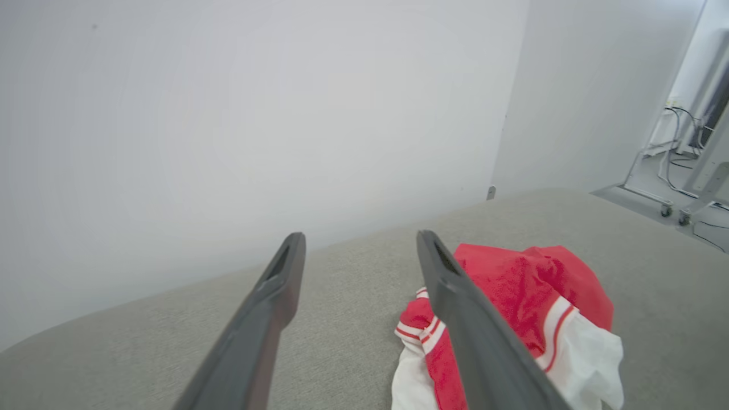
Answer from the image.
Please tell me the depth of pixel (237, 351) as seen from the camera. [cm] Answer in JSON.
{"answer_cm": 6.1}
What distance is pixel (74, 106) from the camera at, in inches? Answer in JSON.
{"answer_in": 14.1}
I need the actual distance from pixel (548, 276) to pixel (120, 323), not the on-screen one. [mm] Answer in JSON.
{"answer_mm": 491}
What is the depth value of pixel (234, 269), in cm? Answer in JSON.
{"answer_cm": 56.5}
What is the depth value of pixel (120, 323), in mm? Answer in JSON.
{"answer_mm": 339}
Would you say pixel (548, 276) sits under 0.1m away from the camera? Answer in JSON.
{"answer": false}
